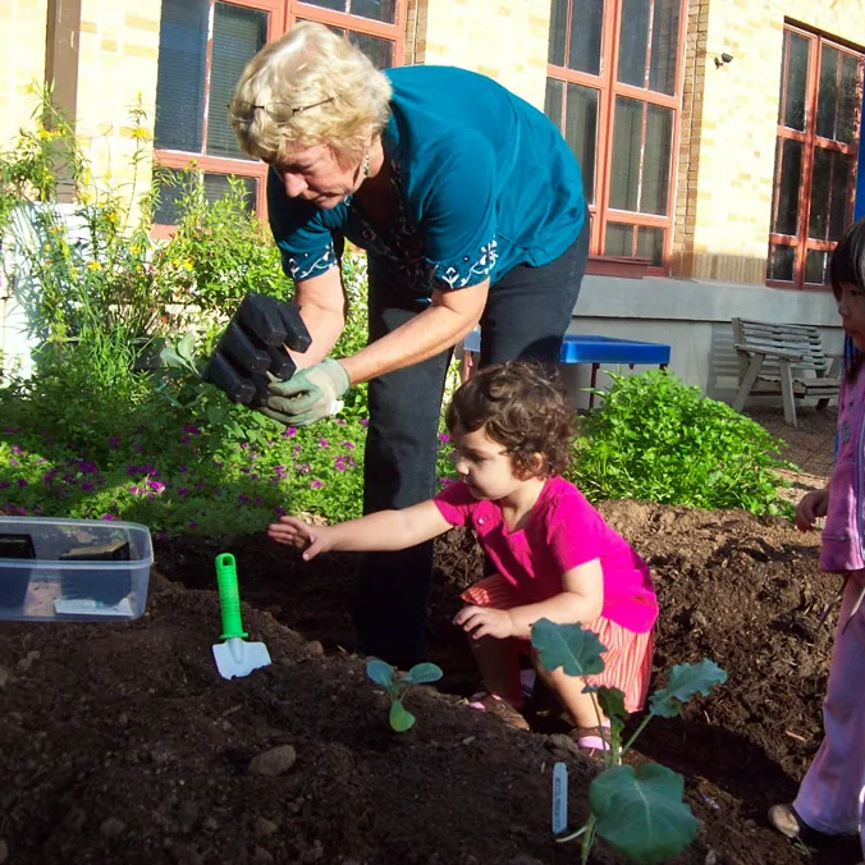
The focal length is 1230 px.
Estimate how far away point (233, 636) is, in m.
2.852
